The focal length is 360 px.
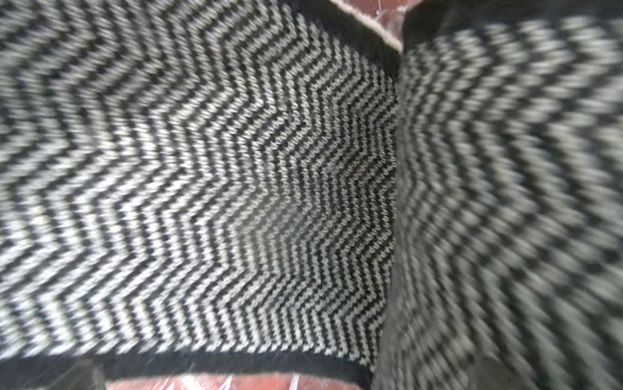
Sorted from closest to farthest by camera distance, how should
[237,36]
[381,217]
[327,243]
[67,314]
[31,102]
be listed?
[31,102]
[67,314]
[237,36]
[327,243]
[381,217]

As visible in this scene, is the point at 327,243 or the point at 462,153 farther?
the point at 327,243

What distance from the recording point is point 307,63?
0.204 metres

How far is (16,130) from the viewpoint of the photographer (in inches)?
4.92

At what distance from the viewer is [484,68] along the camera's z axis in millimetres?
106

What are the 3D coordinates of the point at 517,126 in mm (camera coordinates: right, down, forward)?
(53, -17, 98)

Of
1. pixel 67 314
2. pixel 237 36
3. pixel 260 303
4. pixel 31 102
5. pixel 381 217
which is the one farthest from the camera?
pixel 381 217

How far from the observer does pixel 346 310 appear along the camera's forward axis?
0.264 metres

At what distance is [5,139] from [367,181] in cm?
20.1

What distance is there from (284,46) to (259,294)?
13.2 centimetres

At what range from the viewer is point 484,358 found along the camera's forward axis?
0.096 m

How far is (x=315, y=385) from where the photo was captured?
27.7cm

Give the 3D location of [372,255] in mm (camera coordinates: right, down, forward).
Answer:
(44, 40, 273)

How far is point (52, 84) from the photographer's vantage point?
12.9 centimetres

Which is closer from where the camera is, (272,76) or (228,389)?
(272,76)

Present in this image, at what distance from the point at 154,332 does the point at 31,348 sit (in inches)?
1.97

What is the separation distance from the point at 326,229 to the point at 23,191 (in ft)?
0.540

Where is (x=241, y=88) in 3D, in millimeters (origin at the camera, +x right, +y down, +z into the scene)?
(-36, -51, 180)

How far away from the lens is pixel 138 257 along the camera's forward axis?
16.5 centimetres

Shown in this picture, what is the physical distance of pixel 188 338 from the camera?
191 millimetres

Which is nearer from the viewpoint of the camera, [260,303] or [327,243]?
[260,303]

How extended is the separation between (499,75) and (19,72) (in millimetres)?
159

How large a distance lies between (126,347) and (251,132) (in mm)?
115
